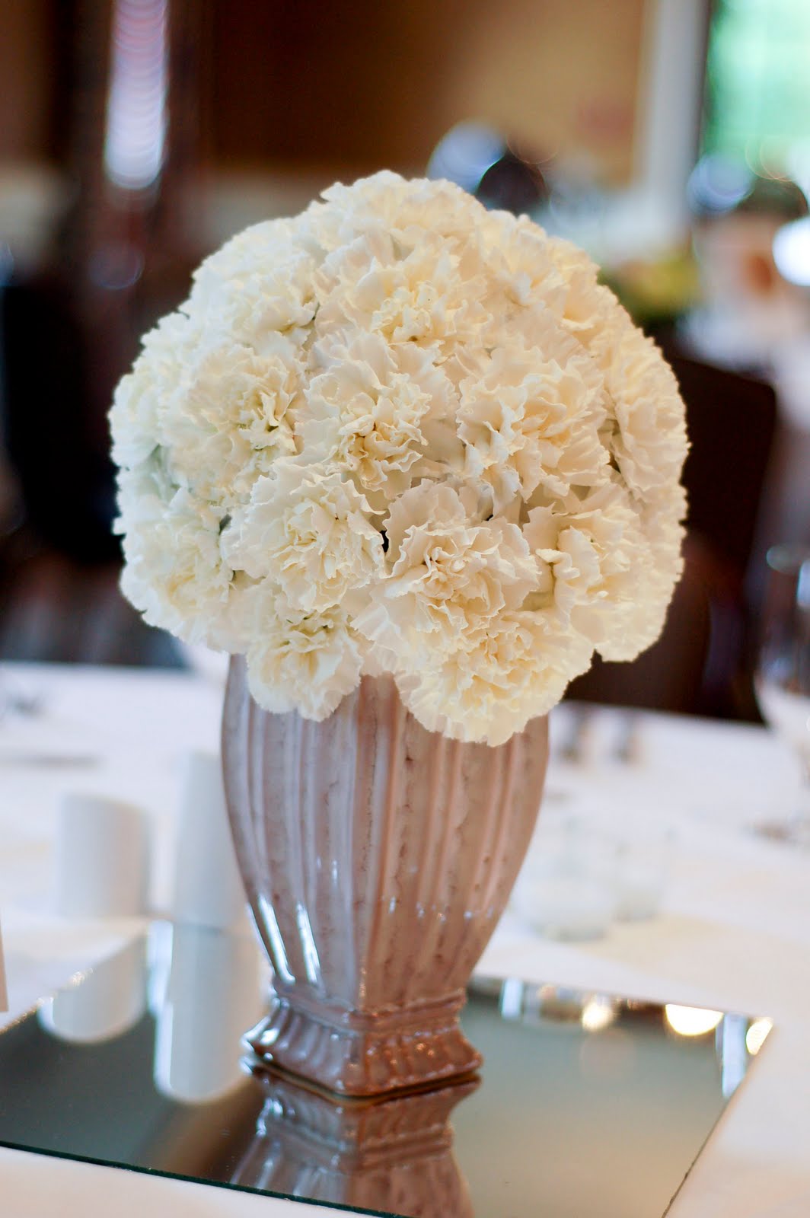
### Is the cream ceramic vase seen at x=373, y=880 at less than 1300 mm from the camera? (yes/no)
yes

### I'd like the distance from the camera to the flower arrangement seen at x=403, y=460. (Unit: millimetres) No need to be exact.
883 mm

### Pixel x=802, y=1010 and pixel x=442, y=856: which of them is farther from the lens?
pixel x=802, y=1010

### Where along the depth axis is pixel x=538, y=660, counting from the camera in millimetres? No need to be exact.
901 mm

### What is the depth value of pixel x=419, y=1016 in millimetres? No need to be exact.
977 mm

